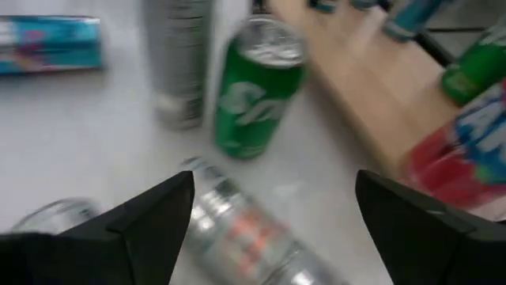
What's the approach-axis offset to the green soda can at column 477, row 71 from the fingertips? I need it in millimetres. 198 mm
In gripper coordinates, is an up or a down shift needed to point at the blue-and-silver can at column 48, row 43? up
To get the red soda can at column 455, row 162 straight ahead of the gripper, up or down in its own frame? down
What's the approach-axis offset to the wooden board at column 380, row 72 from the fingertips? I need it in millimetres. 240 mm
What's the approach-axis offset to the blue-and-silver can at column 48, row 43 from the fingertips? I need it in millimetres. 161 mm
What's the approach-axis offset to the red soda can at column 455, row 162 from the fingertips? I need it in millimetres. 73 mm
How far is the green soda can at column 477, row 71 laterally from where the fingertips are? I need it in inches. 9.4 in to the right
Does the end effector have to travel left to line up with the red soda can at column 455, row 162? nope
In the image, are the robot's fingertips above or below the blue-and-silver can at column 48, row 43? below
